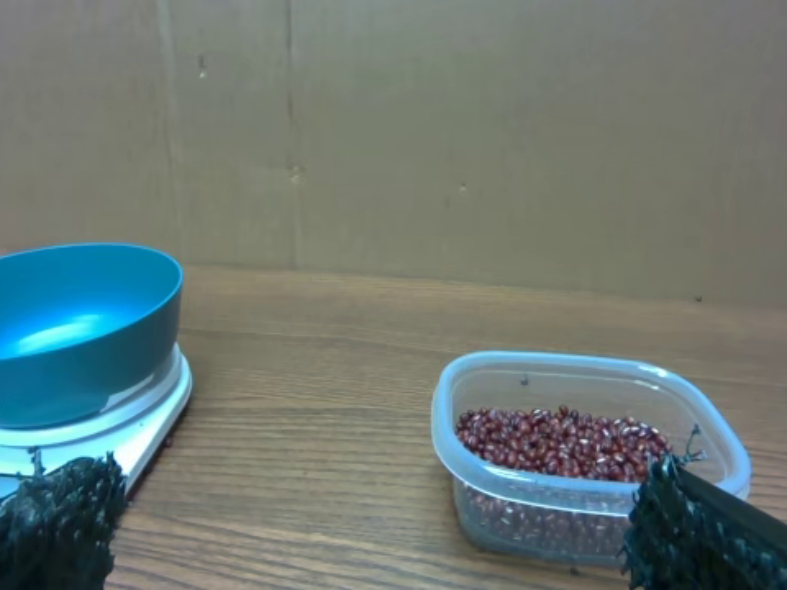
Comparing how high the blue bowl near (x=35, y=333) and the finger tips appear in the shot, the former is higher.
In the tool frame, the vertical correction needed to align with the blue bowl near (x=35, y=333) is 5 inches down.
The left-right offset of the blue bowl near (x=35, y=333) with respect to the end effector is 10 inches left.
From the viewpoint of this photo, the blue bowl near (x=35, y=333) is 16 inches away.
